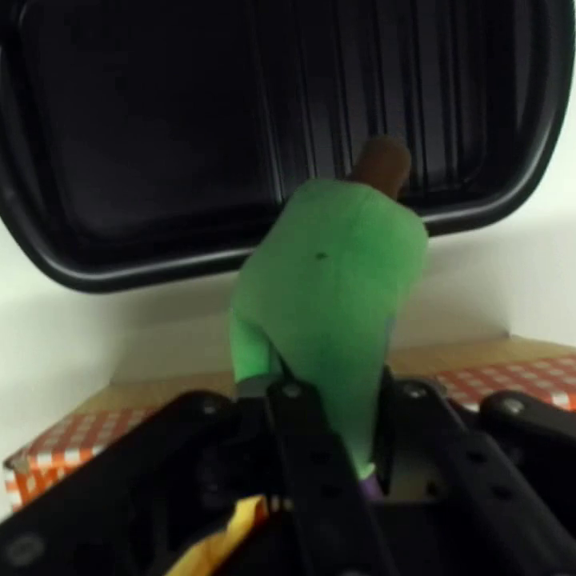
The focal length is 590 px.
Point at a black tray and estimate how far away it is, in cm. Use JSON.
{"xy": [149, 119], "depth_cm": 28.0}
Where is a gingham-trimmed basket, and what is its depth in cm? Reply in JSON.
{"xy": [557, 382], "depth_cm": 23.3}
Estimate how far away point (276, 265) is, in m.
0.164
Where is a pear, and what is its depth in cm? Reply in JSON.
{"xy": [332, 255], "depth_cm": 15.2}
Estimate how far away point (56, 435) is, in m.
0.250
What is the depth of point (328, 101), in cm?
27.2
